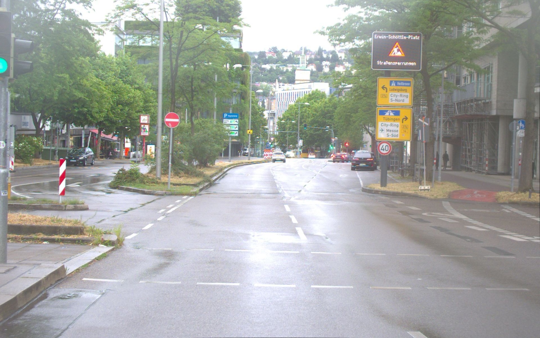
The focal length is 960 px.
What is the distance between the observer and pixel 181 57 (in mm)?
48702

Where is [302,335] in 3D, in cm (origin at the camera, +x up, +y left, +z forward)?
(-149, -31, 849)

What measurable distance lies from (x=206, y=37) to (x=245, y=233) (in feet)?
104

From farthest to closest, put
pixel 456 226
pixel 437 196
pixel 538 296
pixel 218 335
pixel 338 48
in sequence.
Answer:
pixel 338 48 → pixel 437 196 → pixel 456 226 → pixel 538 296 → pixel 218 335

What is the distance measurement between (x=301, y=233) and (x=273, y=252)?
3.68m

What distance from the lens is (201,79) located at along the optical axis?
57.8 meters

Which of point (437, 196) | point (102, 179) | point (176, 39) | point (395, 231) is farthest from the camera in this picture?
point (176, 39)

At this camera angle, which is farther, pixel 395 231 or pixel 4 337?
pixel 395 231

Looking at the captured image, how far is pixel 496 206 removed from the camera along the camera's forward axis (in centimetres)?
3198

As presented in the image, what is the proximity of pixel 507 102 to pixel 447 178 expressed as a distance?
19.6 metres

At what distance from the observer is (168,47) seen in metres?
43.6

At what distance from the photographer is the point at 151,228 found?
20.4 m

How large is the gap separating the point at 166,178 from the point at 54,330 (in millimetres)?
33143

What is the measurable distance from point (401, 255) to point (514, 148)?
2055 inches

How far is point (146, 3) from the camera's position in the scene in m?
46.6

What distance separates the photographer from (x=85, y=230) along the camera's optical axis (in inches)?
633

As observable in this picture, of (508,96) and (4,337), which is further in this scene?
(508,96)

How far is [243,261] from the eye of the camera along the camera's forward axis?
14285mm

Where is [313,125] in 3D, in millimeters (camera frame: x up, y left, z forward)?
(1717, -1954, 41351)

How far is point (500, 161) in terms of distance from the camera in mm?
70872

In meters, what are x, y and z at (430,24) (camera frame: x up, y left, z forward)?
(5.86, -6.78, 40.21)

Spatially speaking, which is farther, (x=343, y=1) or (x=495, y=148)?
(x=495, y=148)

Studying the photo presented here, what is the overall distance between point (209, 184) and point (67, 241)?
27.2 meters
